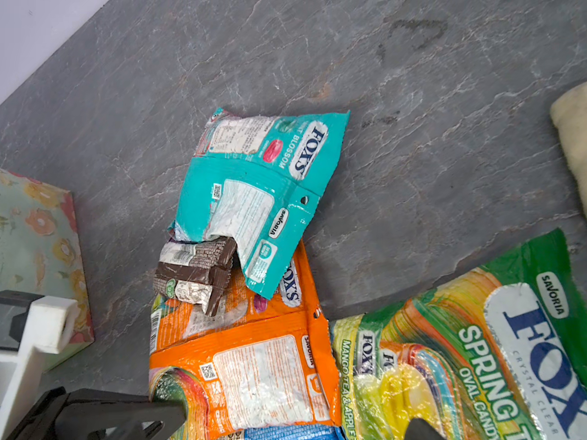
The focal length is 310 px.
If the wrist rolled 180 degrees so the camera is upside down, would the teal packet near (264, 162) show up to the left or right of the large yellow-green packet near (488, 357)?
right
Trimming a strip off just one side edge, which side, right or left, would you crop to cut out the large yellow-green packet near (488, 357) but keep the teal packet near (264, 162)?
right
